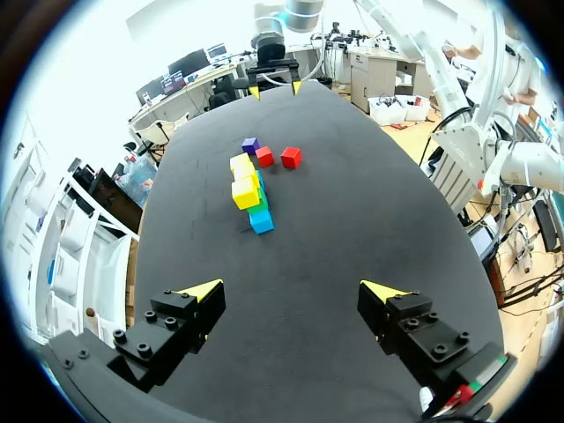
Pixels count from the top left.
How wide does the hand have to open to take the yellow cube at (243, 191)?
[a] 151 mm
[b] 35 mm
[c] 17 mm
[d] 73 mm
[b]
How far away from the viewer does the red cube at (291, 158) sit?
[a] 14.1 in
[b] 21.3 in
[a]
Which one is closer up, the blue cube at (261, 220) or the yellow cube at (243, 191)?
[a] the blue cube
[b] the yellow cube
[b]
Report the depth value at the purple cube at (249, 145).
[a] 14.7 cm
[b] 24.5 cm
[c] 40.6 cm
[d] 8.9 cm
[c]
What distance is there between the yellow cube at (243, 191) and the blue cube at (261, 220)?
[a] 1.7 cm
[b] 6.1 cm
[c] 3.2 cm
[b]
